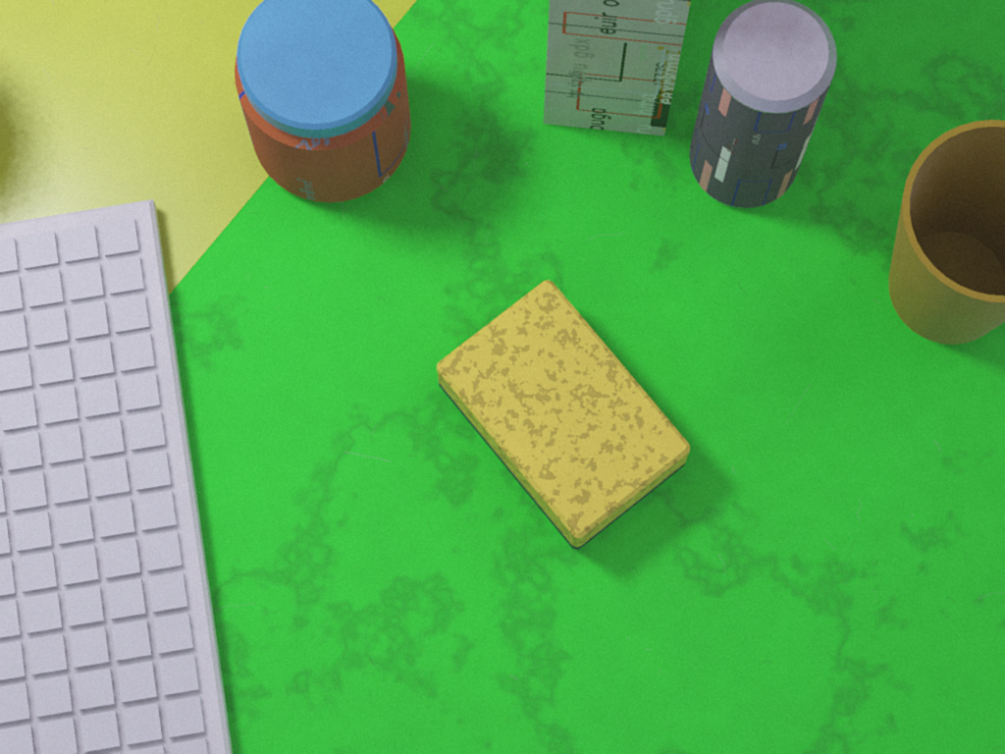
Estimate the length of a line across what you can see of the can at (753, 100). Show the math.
Physical size ~ 5.1 cm
Edge pixels: (703, 88), (817, 117)
Size in pixels = sqrt((817 - 703)**2 + (117 - 88)**2) = 118 px
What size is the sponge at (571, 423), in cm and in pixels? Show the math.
Physical size ~ 10.6 cm
Edge pixels: (489, 323), (636, 503)
Size in pixels = sqrt((636 - 489)**2 + (503 - 323)**2) = 232 px
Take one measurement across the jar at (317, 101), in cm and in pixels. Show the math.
Physical size ~ 7.6 cm
Edge pixels: (239, 101), (407, 101)
Size in pixels = 407 - 239 = 168 px
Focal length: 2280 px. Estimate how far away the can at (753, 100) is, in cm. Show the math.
Distance from the camera = focal length * physical size / size in pixels = 2280 * 5.1 / 118 = 98.5 cm
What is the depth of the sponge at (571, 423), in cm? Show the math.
Distance from the camera = focal length * physical size / size in pixels = 2280 * 10.6 / 232 = 104.2 cm
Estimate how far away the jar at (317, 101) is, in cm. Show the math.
Distance from the camera = focal length * physical size / size in pixels = 2280 * 7.6 / 168 = 103.1 cm
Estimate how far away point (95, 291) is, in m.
1.067
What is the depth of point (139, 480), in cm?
104.4
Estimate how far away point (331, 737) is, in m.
1.032
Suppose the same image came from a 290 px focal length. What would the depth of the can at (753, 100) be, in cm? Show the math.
Distance from the camera = focal length * physical size / size in pixels = 290 * 5.1 / 118 = 12.5 cm
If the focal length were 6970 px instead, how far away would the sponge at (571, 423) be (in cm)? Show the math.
Distance from the camera = focal length * physical size / size in pixels = 6970 * 10.6 / 232 = 318.5 cm
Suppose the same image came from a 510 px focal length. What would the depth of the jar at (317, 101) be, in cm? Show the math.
Distance from the camera = focal length * physical size / size in pixels = 510 * 7.6 / 168 = 23.1 cm
